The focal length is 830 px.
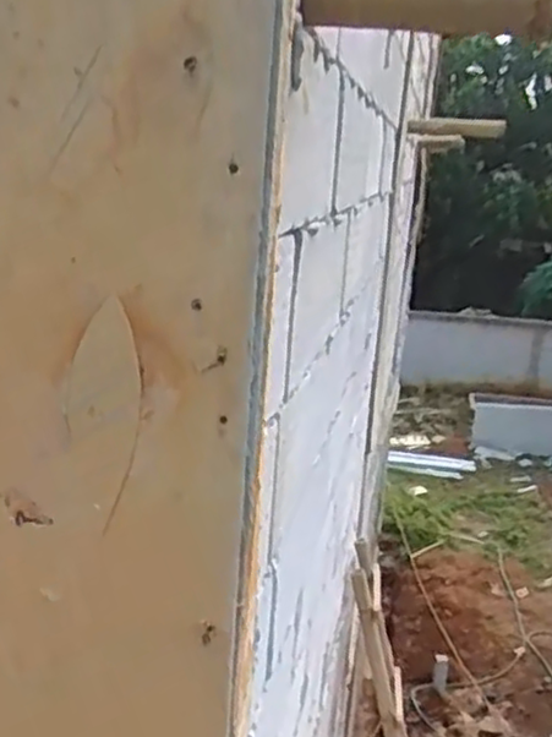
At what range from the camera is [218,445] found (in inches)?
18.16

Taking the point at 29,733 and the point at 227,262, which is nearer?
the point at 227,262

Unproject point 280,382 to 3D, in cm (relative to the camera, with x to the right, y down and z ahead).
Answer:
(0.4, 1.8, 94.1)

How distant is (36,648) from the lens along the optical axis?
50.2 cm

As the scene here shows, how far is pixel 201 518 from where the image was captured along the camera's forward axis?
470 millimetres

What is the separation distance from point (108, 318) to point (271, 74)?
14.9 cm

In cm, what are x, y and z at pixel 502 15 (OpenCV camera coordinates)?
(20.1, -31.7, 81.9)

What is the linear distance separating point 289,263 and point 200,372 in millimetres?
491

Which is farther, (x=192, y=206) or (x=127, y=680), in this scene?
(x=127, y=680)

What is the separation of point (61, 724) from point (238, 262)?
1.038 feet

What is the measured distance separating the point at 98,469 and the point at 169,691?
149 millimetres

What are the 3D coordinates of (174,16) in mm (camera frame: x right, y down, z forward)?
(-51, -171, 422)

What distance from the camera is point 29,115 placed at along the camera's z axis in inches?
17.40

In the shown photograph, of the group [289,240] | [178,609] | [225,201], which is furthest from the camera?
[289,240]

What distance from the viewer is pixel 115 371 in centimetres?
46.2

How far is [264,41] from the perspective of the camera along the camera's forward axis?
413mm

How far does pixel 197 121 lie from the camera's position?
1.407 ft

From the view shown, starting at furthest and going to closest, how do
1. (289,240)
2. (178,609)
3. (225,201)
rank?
(289,240)
(178,609)
(225,201)

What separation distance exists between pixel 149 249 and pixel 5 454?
152 mm

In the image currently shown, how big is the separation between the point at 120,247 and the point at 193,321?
0.184ft

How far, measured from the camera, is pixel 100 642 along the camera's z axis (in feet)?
1.621

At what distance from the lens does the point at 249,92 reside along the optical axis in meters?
0.418

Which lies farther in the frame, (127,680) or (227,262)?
(127,680)
